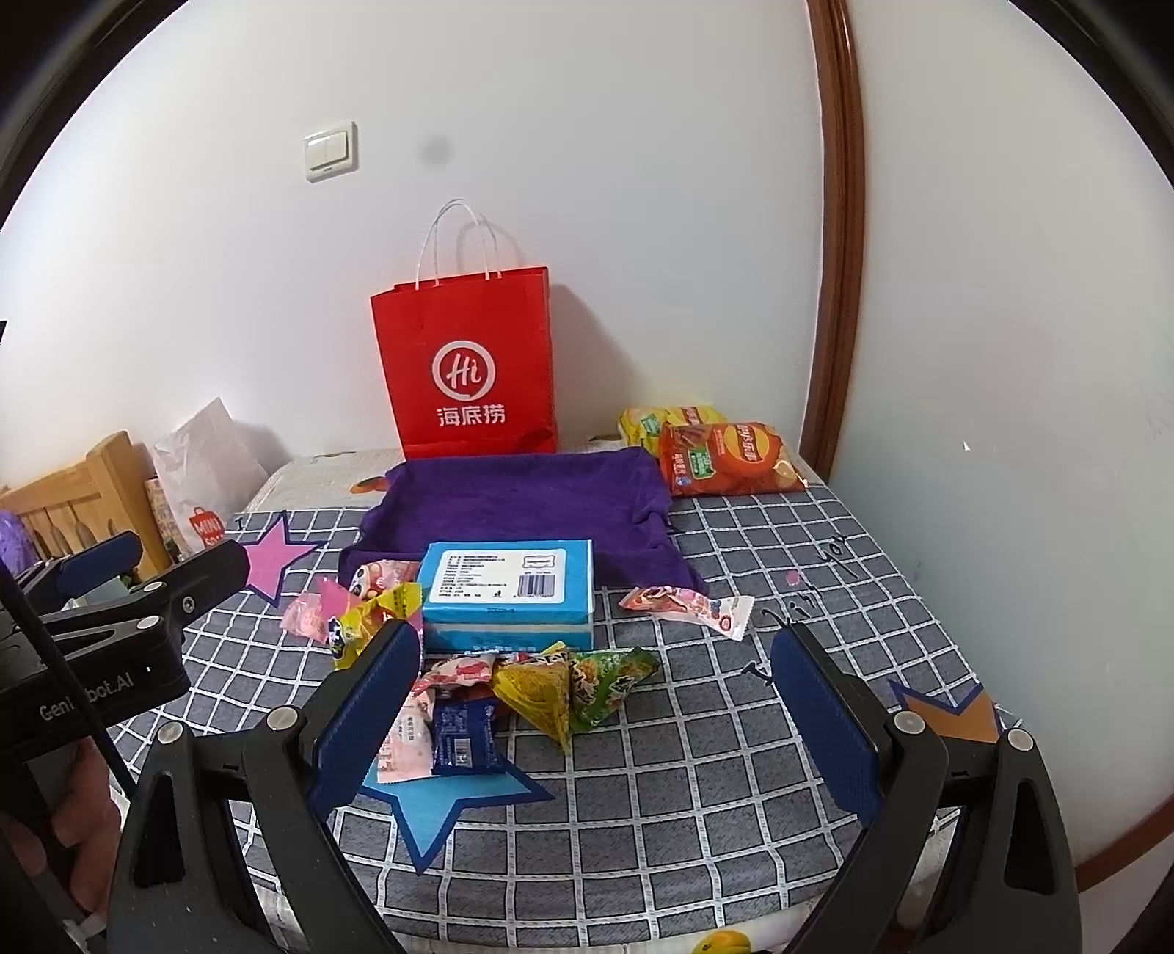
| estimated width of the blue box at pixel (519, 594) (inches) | 3.9 |
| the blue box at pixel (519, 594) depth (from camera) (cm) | 35.9 |
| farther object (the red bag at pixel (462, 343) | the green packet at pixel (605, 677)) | red bag |
